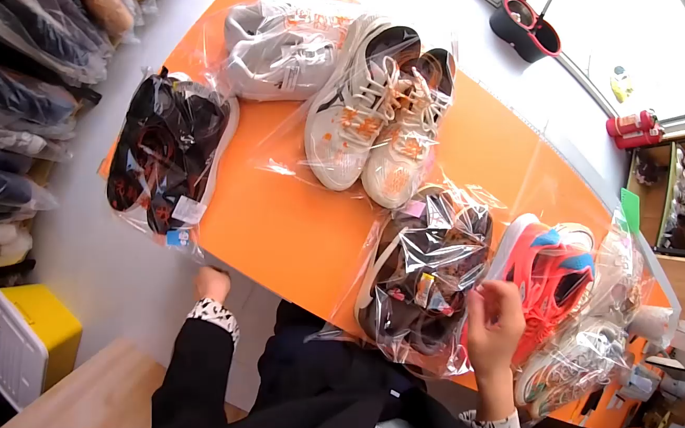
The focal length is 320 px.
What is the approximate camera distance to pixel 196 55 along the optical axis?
19.55 inches

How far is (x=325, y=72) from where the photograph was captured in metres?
0.497

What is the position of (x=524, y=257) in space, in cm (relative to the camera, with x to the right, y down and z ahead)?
(31.1, 7.2, 48.3)

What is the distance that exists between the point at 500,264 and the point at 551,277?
10.3cm

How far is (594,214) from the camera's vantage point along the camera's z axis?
2.248ft

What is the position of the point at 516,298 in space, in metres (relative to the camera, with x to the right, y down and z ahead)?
(0.203, 0.097, 0.326)

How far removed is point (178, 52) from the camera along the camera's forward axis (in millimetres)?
538

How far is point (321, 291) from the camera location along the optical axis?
0.701 meters

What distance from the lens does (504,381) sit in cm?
32.7

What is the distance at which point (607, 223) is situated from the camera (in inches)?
26.74

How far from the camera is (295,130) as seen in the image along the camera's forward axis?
527 mm

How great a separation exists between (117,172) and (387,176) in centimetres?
47.7

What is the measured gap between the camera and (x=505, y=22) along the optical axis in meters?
1.418

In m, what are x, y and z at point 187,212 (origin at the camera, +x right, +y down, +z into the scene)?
(-0.263, -0.003, 0.500)
